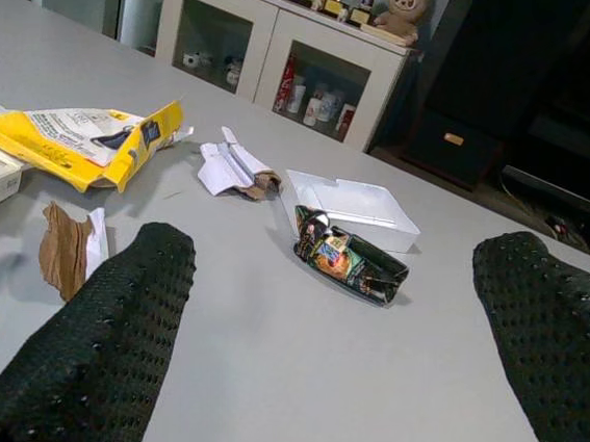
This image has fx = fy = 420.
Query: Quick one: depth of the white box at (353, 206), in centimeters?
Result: ~47.1 centimeters
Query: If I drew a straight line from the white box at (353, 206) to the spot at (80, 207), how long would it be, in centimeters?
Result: ~27.0 centimeters
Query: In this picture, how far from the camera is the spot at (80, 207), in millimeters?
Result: ~363 millimeters
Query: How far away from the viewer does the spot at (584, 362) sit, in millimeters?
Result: ~65 millimeters
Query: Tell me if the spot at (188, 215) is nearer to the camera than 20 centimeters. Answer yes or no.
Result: no
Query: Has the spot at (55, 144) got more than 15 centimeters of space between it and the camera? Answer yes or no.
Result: yes
